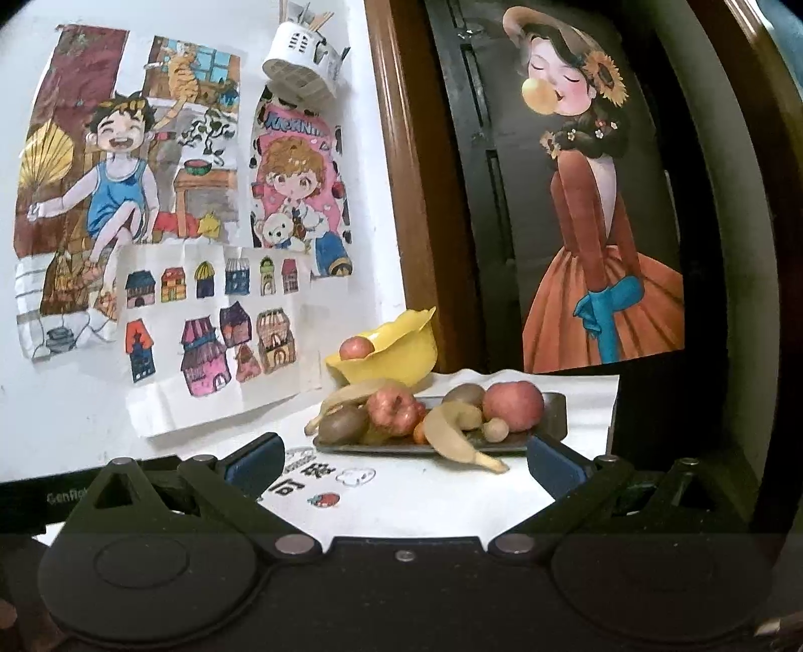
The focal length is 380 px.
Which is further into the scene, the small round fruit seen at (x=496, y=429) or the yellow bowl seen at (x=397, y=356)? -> the yellow bowl
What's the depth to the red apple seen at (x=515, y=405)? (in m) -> about 0.407 m
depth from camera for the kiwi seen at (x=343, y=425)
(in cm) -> about 44.4 cm
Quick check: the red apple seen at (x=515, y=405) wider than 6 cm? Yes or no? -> yes
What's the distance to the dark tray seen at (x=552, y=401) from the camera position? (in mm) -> about 480 mm
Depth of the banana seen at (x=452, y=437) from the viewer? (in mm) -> about 347 mm
